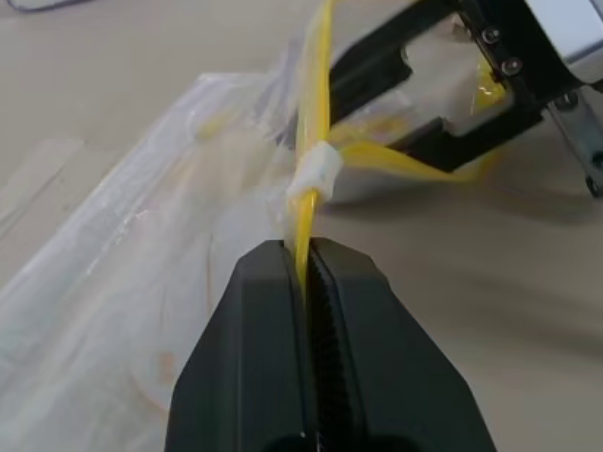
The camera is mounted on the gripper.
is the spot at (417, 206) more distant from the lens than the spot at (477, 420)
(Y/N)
Y.

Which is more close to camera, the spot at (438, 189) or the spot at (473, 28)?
spot at (473, 28)

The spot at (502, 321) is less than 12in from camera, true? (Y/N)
Y.

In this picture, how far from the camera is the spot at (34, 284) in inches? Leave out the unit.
8.3

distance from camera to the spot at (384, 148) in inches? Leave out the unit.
6.9

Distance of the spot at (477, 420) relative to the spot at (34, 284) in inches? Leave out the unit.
7.4

